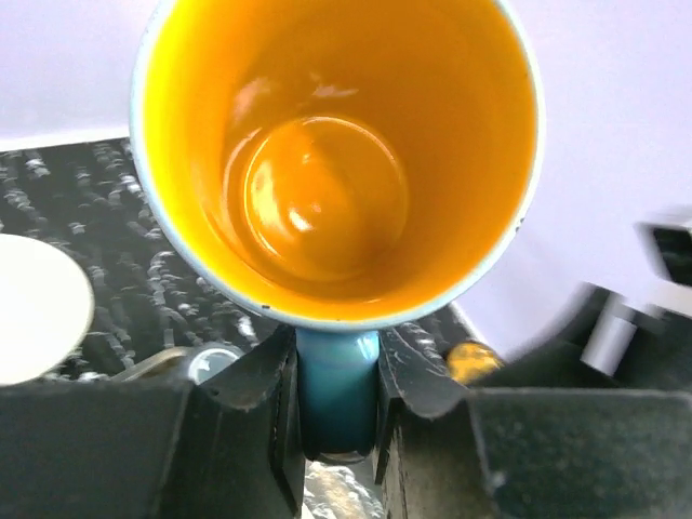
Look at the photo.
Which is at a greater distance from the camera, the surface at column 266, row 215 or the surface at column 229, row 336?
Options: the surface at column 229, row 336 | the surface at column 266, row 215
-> the surface at column 229, row 336
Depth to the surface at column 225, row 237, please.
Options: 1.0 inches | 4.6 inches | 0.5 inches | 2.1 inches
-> 4.6 inches
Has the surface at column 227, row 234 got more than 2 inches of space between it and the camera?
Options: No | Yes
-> Yes
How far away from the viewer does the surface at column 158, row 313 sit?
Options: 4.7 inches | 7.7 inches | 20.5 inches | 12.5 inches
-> 20.5 inches
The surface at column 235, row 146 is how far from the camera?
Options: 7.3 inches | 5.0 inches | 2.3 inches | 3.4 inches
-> 5.0 inches
